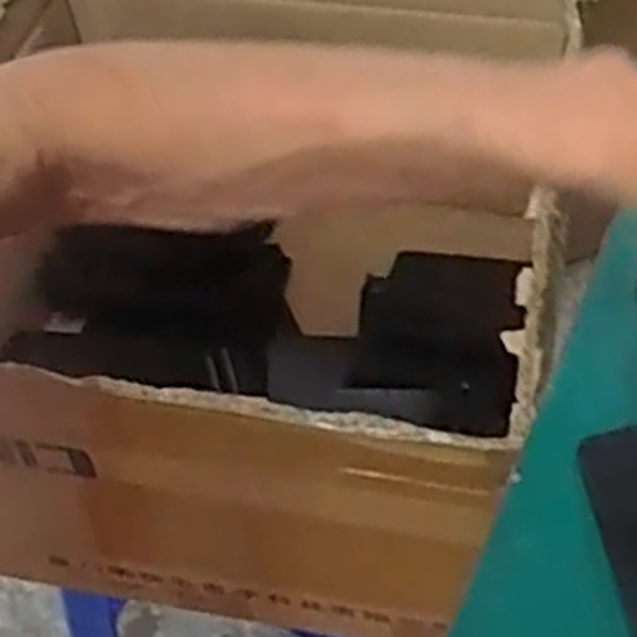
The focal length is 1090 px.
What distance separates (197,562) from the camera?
63.8 cm

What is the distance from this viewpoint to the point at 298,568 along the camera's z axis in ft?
2.02

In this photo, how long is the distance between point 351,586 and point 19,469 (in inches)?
7.68

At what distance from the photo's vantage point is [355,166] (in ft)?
1.15

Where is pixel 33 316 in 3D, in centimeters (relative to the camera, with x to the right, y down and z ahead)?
(-21.4, -0.1, 82.3)

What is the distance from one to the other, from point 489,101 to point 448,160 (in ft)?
0.07

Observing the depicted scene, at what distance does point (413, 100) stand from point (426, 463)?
8.29 inches

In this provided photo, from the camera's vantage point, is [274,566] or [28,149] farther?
[274,566]

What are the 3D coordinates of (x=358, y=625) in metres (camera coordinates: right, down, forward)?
(0.024, 0.181, 0.645)

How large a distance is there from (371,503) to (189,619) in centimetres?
71.4

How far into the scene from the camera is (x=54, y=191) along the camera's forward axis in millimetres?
373

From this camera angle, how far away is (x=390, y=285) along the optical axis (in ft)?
2.73

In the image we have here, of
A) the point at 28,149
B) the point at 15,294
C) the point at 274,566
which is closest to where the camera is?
the point at 28,149

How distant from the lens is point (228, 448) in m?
0.52

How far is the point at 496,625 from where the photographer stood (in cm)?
35.9

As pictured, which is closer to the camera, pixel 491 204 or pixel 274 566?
pixel 274 566

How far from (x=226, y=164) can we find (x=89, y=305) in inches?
18.91

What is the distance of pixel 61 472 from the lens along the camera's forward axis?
1.915 ft

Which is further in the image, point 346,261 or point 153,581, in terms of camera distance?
point 346,261

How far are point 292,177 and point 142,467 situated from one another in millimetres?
248

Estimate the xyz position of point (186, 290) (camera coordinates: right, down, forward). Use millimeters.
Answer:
(-97, -20, 804)

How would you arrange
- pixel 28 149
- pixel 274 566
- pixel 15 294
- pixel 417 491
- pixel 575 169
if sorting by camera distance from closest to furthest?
pixel 575 169 → pixel 28 149 → pixel 417 491 → pixel 274 566 → pixel 15 294

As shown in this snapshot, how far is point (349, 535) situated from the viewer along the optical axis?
0.57 metres
